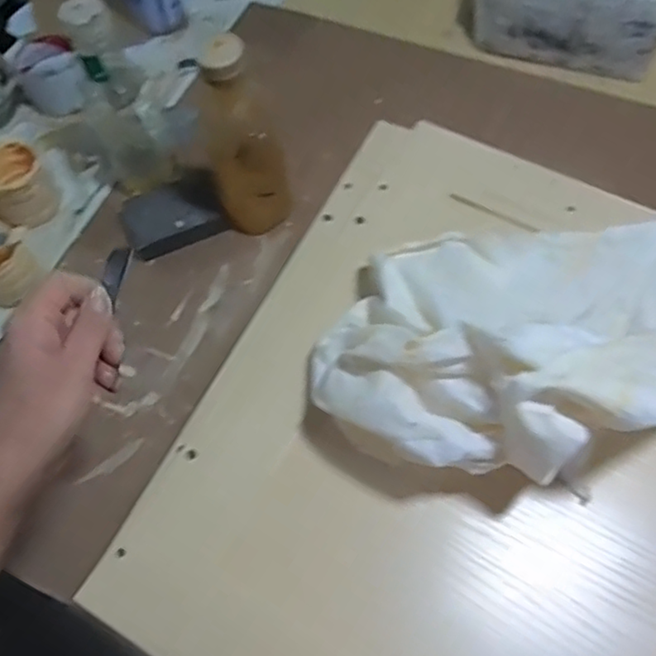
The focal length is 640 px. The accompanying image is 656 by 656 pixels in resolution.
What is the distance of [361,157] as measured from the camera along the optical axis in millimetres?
481

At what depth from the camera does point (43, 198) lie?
73.6 cm

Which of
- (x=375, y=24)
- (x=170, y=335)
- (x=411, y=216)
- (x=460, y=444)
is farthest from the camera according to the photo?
(x=375, y=24)

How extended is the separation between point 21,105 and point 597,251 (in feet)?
2.44

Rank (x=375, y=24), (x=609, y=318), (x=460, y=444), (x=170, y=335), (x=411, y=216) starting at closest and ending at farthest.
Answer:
(x=460, y=444) < (x=609, y=318) < (x=411, y=216) < (x=170, y=335) < (x=375, y=24)

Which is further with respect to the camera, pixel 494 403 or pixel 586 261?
pixel 586 261

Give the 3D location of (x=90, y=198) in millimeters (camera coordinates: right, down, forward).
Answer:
(-275, -147, 752)

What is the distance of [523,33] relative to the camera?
79.7 cm

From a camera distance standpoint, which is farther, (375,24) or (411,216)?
(375,24)

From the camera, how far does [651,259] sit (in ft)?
1.30

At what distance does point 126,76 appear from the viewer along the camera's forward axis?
0.63m

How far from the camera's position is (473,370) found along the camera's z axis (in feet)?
1.02

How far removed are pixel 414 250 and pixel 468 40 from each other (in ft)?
1.87

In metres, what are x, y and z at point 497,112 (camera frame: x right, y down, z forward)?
(0.200, -0.250, 0.782)

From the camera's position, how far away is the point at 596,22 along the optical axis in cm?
75.2

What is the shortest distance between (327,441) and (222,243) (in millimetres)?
380

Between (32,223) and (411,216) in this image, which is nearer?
(411,216)

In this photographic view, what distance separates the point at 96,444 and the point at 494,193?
41.3cm

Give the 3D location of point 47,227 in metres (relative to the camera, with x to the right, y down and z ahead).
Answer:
(-0.323, -0.112, 0.745)

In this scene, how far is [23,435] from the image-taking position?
34.6 centimetres

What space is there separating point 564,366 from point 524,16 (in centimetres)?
63.2

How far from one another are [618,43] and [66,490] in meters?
0.76

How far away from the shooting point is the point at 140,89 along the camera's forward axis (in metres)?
0.64
